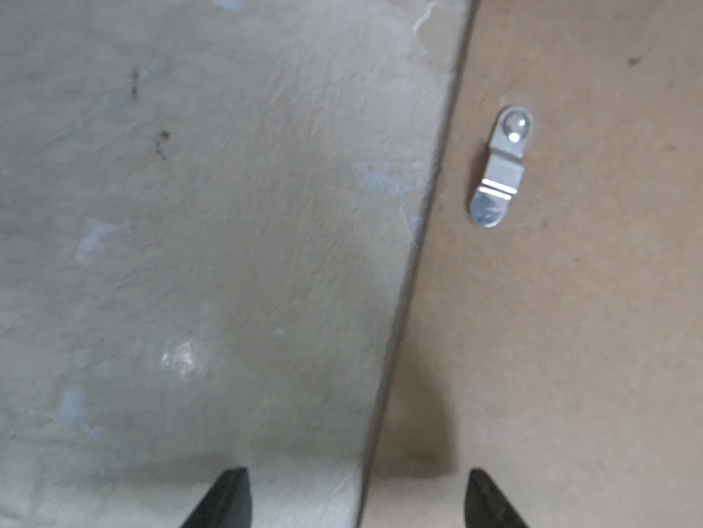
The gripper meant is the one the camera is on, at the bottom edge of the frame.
[request] Quick one: depth of the small metal clip @ column 496, row 192?
[reply] Roughly 90 mm.
[request] what's the in-plane offset to the brown backing board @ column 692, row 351 from the tool tip's line
[reply] Just 84 mm to the right and 21 mm up.
[request] does the gripper's pointing line pass within 40 mm of the small metal clip @ column 496, row 192
[reply] no
[request] Along the line the hand is pointing, how far ahead of the fingertips does the brown backing board lie?
[reply] 20 mm ahead.
